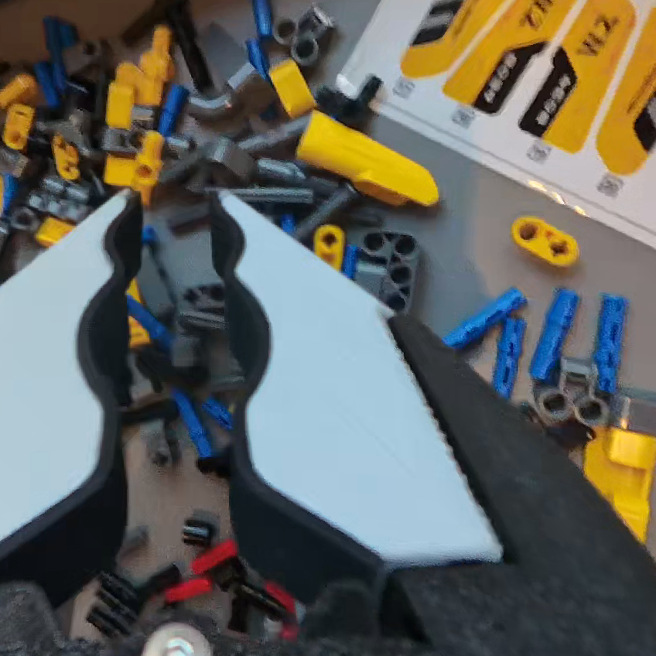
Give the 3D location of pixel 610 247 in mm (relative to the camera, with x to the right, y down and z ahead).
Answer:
(69, -22, 179)

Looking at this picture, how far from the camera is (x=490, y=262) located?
18.2cm

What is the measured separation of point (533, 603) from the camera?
69 mm

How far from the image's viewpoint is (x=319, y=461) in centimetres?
7.8

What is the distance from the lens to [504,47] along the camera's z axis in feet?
0.571

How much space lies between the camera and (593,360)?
0.182 m

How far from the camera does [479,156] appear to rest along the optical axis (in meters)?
0.179

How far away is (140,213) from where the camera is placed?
130mm

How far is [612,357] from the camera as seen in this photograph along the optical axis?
0.177 meters

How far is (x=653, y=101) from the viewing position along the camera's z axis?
173 mm

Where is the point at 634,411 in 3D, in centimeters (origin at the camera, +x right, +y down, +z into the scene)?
(7.1, 1.8, 17.8)

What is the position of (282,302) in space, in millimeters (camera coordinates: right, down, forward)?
(-8, -5, 102)
